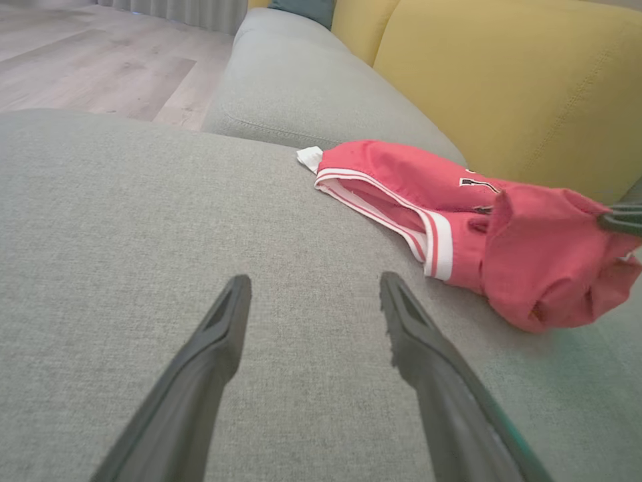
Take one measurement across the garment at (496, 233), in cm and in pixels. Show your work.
True span ≈ 27.6 cm
Edges: (328, 150), (625, 298)
Span in the image = √((625 - 328)² + (298 - 150)²) = 332 px
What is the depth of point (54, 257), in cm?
19.7
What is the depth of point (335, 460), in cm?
15.7
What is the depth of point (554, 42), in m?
0.593
